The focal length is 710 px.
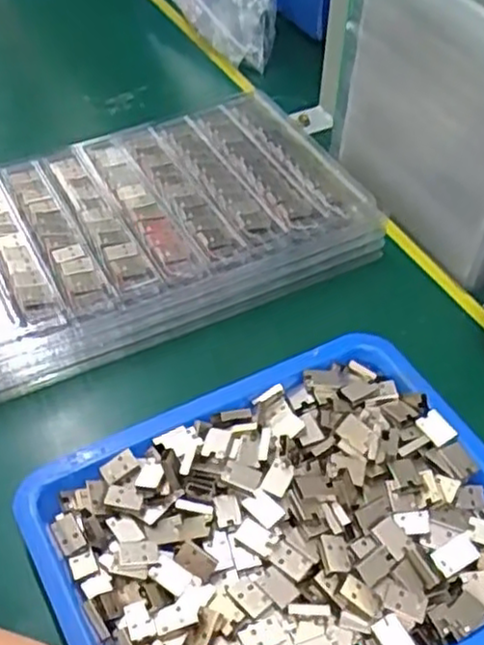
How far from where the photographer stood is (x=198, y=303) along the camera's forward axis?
422 millimetres

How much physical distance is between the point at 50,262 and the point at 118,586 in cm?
20.3

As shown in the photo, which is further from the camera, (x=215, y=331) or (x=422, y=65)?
(x=422, y=65)

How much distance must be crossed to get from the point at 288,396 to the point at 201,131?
230mm

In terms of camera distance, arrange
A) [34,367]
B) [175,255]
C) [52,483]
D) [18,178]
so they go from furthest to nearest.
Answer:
[18,178] → [175,255] → [34,367] → [52,483]

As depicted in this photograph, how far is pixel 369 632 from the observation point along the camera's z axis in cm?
29.3

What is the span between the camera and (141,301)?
406 millimetres

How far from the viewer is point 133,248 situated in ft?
1.405

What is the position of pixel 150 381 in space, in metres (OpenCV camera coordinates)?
(-0.056, 0.036, 0.431)

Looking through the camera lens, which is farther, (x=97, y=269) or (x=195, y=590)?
(x=97, y=269)

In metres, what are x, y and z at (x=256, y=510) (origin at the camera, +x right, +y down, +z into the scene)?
(0.007, 0.088, 0.324)

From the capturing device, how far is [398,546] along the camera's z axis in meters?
0.314

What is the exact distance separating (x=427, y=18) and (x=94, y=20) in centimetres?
39.0

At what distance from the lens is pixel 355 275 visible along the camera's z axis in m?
0.468

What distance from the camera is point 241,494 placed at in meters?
0.328

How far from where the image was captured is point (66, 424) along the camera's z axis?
410 mm

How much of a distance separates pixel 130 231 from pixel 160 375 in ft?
0.292

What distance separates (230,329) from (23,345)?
0.127 metres

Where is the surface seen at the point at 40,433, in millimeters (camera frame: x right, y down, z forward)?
(-118, 64, 402)

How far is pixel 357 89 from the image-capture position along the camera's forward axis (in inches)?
20.41

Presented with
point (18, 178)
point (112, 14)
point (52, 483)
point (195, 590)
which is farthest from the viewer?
point (112, 14)

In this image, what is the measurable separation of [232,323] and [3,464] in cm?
16.0

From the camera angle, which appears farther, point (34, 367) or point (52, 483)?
point (34, 367)
